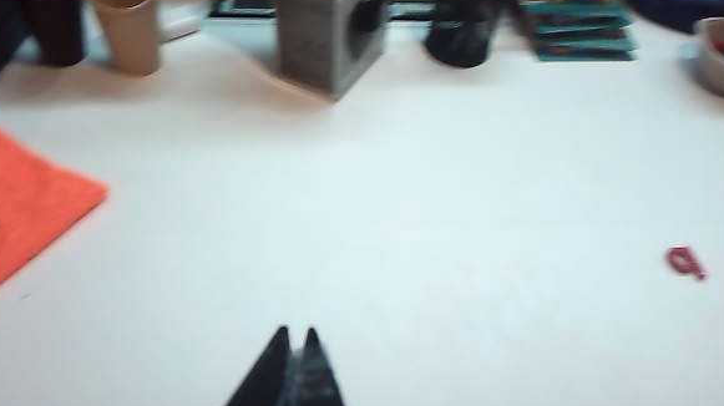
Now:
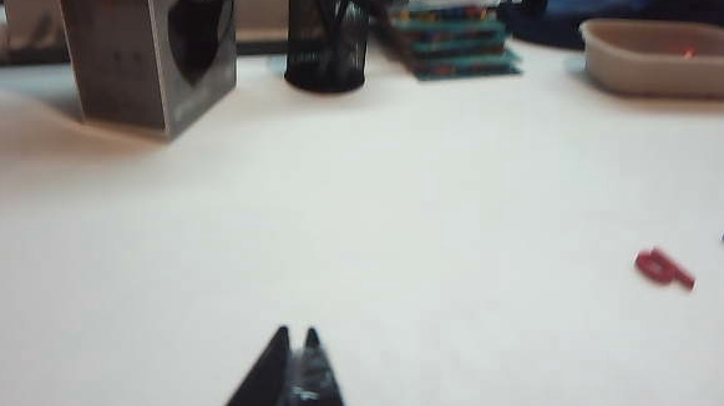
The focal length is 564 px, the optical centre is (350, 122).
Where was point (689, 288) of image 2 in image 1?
[704, 281]
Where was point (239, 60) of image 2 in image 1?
[392, 27]
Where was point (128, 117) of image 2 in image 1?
[311, 82]
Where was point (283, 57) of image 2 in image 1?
[427, 25]
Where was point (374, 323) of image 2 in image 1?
[467, 266]
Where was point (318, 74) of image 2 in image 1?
[451, 49]
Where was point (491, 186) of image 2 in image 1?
[573, 173]
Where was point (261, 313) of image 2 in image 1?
[396, 247]
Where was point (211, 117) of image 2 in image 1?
[366, 82]
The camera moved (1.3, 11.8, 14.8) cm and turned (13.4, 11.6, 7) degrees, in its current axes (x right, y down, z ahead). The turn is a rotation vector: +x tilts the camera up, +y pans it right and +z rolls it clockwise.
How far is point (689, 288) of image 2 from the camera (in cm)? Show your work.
In image 1: (704, 281)
Lens distortion: small
With the camera's turn undone = (704, 281) rotated by (-13.4, -11.6, -7) degrees = (606, 372)
Shift in y = 372 − 288 = 84 px
Pixels from centre = 372 − 122 = 250 px
Depth = (focal length × move down − pixels from centre × move ahead) ÷ shift = (564 × 11.8 − 250 × 14.8) ÷ 84 = (6655.2 − 3700) ÷ 84 = 2955.2 ÷ 84 = 35.2 cm
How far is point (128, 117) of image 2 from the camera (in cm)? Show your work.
In image 1: (311, 82)
Lens distortion: small
With the camera's turn undone = (311, 82) rotated by (-13.4, -11.6, -7) degrees = (195, 229)
Shift in y = 229 − 117 = 112 px
Pixels from centre = 229 − 122 = 107 px
Depth = (focal length × move down − pixels from centre × move ahead) ÷ shift = (564 × 11.8 − 107 × 14.8) ÷ 112 = (6655.2 − 1583.6) ÷ 112 = 5071.6 ÷ 112 = 45.3 cm
